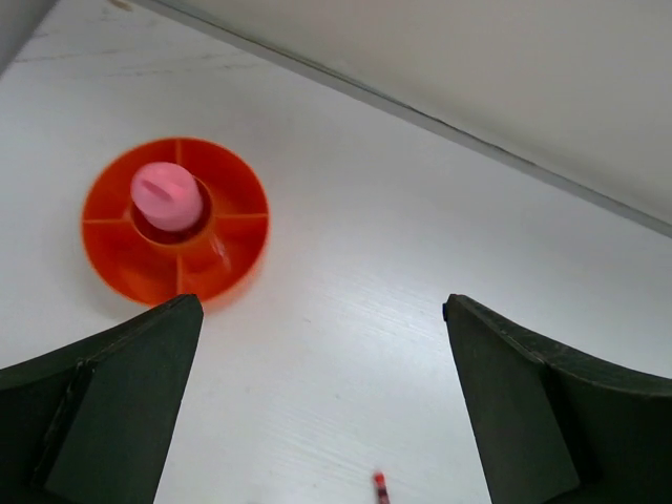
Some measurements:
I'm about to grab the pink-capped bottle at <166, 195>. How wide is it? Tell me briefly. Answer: Measured across, the pink-capped bottle at <166, 195> comes to 5.2 centimetres.
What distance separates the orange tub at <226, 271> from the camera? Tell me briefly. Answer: The orange tub at <226, 271> sits 36.8 centimetres from the camera.
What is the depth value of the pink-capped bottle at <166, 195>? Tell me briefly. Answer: Along the camera's viewing axis, the pink-capped bottle at <166, 195> is 27.4 centimetres out.
